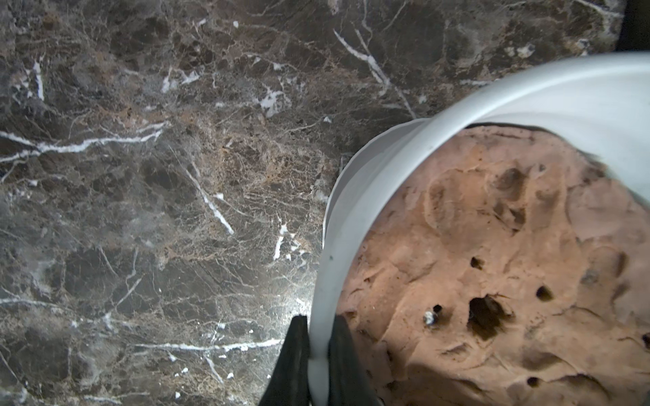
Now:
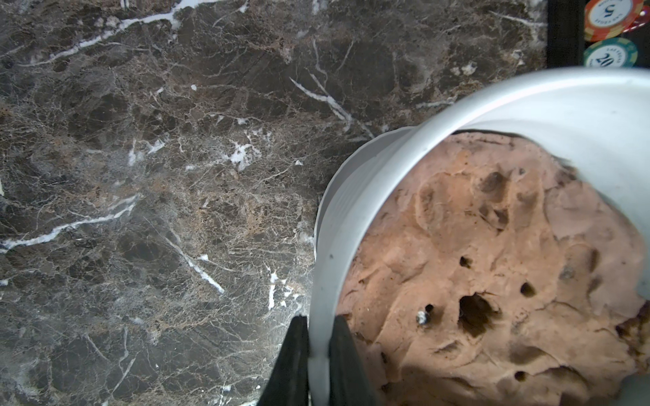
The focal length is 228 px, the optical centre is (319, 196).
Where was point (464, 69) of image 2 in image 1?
[520, 51]
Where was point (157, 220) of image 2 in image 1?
[181, 151]
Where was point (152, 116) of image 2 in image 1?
[191, 46]
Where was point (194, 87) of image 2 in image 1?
[236, 24]
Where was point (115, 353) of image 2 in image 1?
[123, 269]
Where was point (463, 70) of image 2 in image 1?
[518, 52]
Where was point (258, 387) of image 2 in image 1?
[251, 331]
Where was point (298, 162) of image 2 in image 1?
[326, 119]
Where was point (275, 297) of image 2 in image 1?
[281, 248]
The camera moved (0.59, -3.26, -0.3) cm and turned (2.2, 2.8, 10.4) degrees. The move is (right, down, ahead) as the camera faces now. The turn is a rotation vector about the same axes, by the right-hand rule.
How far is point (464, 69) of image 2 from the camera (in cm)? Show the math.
Same point in image 1: (520, 51)
Lens distortion: small, but non-square pixels can throw off triangulation
Depth: about 24.9 cm
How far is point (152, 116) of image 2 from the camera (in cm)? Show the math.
Same point in image 1: (191, 46)
Lens distortion: small, but non-square pixels can throw off triangulation
Depth: about 24.6 cm
